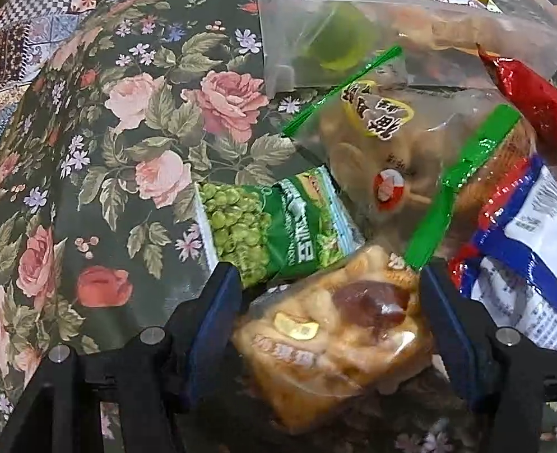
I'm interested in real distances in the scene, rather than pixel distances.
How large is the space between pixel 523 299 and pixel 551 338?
1.9cm

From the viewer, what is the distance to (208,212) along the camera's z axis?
0.491 ft

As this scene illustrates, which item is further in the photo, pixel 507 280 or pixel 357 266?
pixel 357 266

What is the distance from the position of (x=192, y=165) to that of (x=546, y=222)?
175mm

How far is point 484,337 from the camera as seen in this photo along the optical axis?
7.1cm

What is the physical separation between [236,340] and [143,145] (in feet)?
0.426

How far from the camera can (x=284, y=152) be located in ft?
0.629

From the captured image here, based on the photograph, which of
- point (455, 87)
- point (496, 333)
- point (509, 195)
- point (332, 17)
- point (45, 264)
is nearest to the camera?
point (496, 333)

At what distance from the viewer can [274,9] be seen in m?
0.146

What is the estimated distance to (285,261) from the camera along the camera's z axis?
145 millimetres

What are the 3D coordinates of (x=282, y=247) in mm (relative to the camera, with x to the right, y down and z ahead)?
(1, 9, 146)

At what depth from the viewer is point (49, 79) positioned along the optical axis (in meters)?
0.274

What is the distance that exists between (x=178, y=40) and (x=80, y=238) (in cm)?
16.3

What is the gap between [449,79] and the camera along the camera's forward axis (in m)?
0.207

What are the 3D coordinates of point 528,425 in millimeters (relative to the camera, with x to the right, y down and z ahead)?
(44, 40, 44)

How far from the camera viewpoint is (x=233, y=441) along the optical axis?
122 millimetres

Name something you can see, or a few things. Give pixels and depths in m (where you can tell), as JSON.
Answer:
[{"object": "bed", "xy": [119, 132], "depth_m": 0.194}, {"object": "clear box", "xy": [388, 3]}]

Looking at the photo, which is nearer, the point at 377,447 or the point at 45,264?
the point at 377,447
